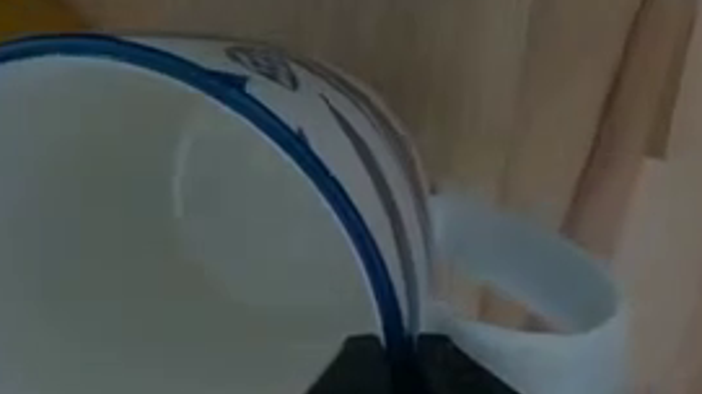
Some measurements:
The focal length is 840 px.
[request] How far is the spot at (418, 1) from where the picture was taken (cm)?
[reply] 23.7 cm
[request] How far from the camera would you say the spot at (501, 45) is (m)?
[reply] 0.233 m
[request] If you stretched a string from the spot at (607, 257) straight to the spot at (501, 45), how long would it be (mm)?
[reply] 67 mm
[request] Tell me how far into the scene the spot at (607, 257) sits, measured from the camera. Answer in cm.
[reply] 23.8 cm
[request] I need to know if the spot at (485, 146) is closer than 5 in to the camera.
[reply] no
